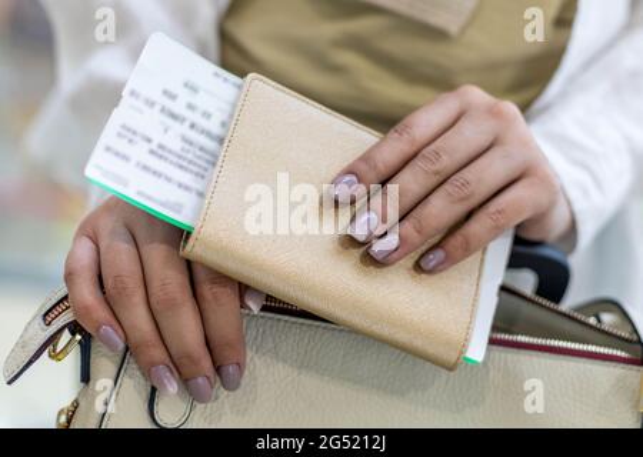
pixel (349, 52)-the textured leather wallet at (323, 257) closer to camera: The textured leather wallet at (323, 257)
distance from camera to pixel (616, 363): 61.1 cm
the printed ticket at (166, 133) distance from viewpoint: 54.5 cm
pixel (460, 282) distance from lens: 58.3 cm
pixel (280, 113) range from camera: 56.7 cm
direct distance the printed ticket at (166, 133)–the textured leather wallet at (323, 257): 9.6 cm
